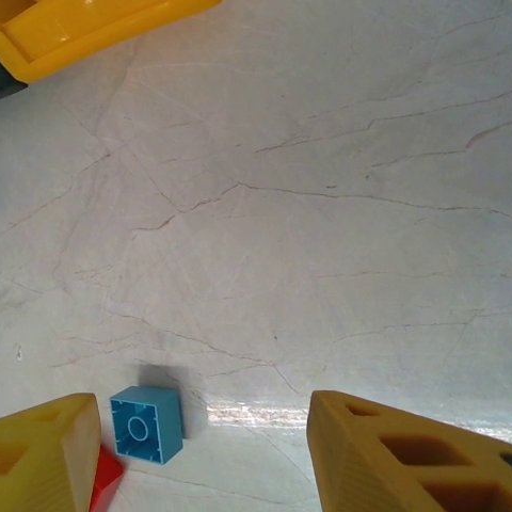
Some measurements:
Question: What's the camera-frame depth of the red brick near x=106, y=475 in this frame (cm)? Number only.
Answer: 24.2

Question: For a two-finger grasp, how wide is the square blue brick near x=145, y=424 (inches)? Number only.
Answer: 1.5

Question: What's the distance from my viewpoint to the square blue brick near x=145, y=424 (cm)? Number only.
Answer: 21.3

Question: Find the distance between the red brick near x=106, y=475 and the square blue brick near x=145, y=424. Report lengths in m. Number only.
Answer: 0.057

